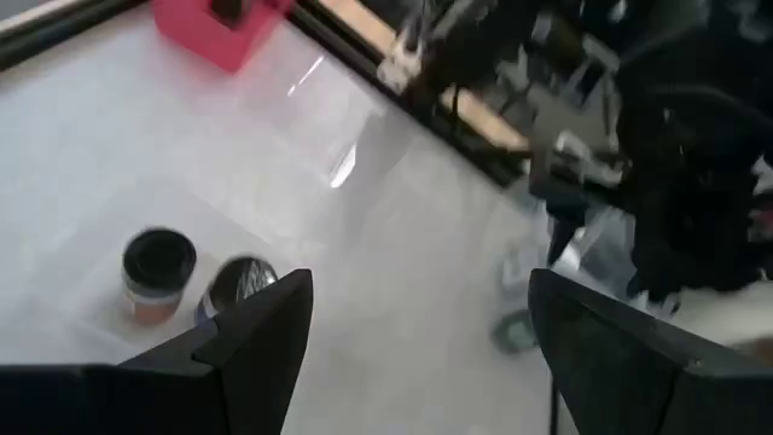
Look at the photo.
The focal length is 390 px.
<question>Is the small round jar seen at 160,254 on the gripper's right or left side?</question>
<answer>Left</answer>
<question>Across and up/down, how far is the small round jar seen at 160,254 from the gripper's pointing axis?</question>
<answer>Left by 7 in, down by 2 in</answer>
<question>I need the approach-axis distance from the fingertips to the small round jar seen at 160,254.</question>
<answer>About 6 in</answer>
